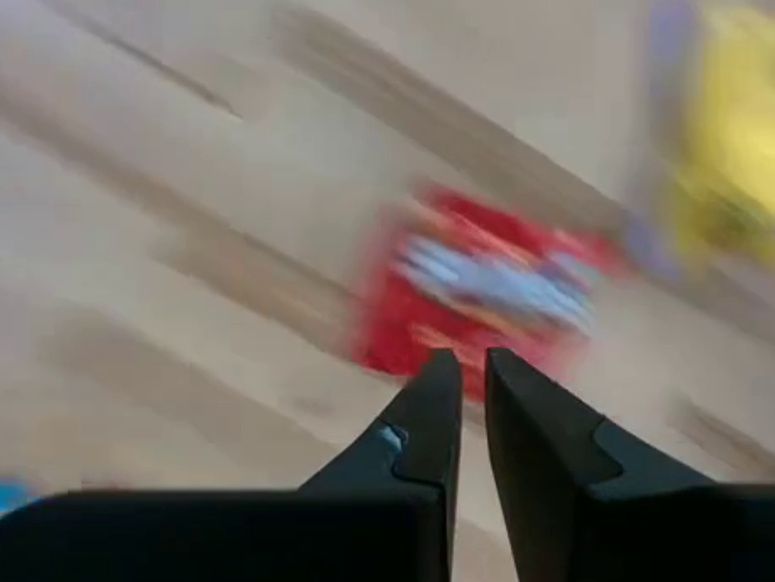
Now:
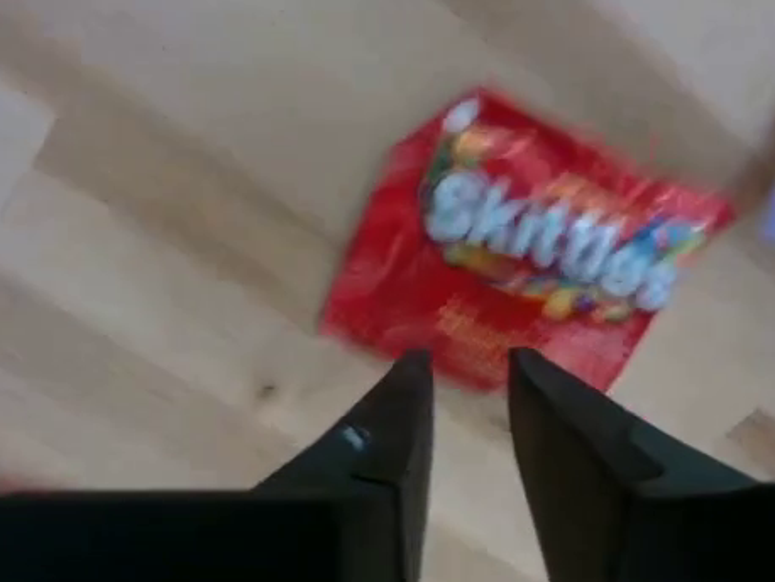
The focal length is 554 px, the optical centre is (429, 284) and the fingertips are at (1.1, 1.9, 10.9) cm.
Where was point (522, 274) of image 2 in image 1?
[486, 308]
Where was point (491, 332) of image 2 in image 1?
[471, 352]
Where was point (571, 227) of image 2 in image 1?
[511, 271]
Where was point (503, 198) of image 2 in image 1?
[459, 256]
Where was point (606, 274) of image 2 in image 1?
[541, 302]
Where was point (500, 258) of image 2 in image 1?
[467, 297]
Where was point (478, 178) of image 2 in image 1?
[439, 244]
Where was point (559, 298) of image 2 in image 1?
[511, 321]
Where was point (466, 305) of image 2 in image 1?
[449, 333]
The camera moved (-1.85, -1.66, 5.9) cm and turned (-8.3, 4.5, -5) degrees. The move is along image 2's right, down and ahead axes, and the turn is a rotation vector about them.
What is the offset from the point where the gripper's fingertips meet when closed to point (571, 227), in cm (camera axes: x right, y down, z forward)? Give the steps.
In image 1: (511, 271)
Lens distortion: small
Corrected for the turn = (511, 271) rotated by (8.3, -4.5, 5) degrees = (472, 196)
Disparity in x = 472 − 571 = -99 px
Pixels from centre = 472 − 429 = 43 px
Depth = (focal length × move right − pixels from centre × move ahead) ÷ disparity = (554 × (-1.85) − 43 × 5.9) ÷ (-99) = (-1024.9 − 253.7) ÷ (-99) = -1278.6 ÷ (-99) = 12.9 cm
Right of the camera = (x − centre x) × depth ÷ focal length = (571 − 429) × 12.9 ÷ 554 = 3.3 cm
Down from the camera = (y − centre y) × depth ÷ focal length = (227 − 284) × 12.9 ÷ 554 = -1.3 cm
Offset = (right, down, depth) − fingertips = (3.3, -1.3, 12.9) − (1.1, 1.9, 10.9) = (2.2, -3.2, 2.0) cm
If I closed now, would that point be between the fingertips? no
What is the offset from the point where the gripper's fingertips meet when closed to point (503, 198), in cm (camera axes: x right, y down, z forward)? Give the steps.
In image 1: (459, 256)
Lens distortion: small
Corrected for the turn = (459, 256) rotated by (8.3, -4.5, 5) degrees = (421, 175)
Disparity in x = 421 − 503 = -82 px
Pixels from centre = 421 − 429 = -8 px
Depth = (focal length × move right − pixels from centre × move ahead) ÷ disparity = (554 × (-1.85) − (-8) × 5.9) ÷ (-82) = (-1024.9 − (-47.2)) ÷ (-82) = -977.7 ÷ (-82) = 11.9 cm
Right of the camera = (x − centre x) × depth ÷ focal length = (503 − 429) × 11.9 ÷ 554 = 1.6 cm
Down from the camera = (y − centre y) × depth ÷ focal length = (198 − 284) × 11.9 ÷ 554 = -1.8 cm
Offset = (right, down, depth) − fingertips = (1.6, -1.8, 11.9) − (1.1, 1.9, 10.9) = (0.5, -3.7, 1.0) cm
If I closed now, would that point be between the fingertips? no
